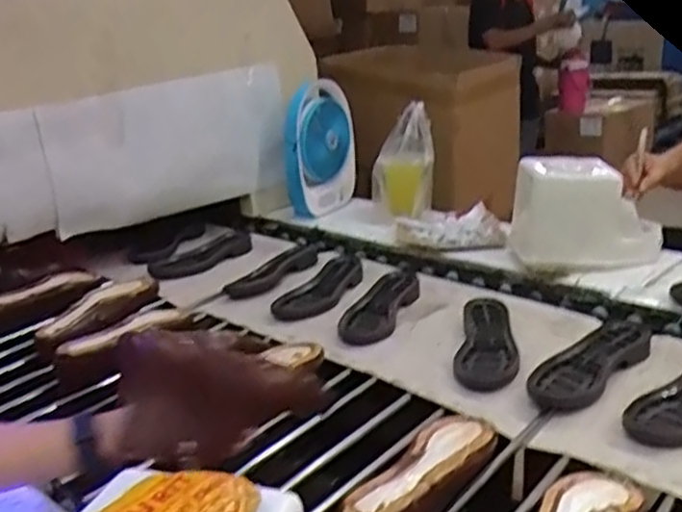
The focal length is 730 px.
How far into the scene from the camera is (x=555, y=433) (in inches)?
35.27

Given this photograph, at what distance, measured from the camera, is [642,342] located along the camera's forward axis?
1.049 meters

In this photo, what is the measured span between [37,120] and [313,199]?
0.674 meters

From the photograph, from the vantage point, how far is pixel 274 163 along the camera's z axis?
1793 mm

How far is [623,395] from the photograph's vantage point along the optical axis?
3.111 ft

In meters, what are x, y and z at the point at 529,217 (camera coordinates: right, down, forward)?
(0.329, -0.068, 1.275)

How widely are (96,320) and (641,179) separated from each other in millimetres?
1016

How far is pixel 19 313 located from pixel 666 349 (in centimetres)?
107.3

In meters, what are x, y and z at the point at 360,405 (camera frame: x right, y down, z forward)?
(0.026, 0.202, 0.988)

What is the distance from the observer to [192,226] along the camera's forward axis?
175.1 cm

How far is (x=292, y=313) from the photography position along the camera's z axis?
4.315 feet

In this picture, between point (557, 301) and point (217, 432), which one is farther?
point (557, 301)

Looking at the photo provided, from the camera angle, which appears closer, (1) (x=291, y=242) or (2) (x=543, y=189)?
(2) (x=543, y=189)

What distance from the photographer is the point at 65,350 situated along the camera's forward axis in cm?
110.1

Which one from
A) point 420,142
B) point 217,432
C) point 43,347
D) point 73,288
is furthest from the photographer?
point 420,142

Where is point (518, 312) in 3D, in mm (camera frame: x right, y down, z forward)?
(287, 91, 1176)

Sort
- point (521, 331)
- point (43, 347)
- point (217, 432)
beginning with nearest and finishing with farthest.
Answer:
point (217, 432), point (521, 331), point (43, 347)

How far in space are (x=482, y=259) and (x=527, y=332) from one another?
13.27 inches

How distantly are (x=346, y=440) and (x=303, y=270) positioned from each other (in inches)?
24.38

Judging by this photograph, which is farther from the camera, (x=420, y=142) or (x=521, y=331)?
(x=420, y=142)

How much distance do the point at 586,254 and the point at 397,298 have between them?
339 millimetres

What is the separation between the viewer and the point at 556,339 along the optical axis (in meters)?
1.083

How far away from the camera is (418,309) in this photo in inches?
50.66
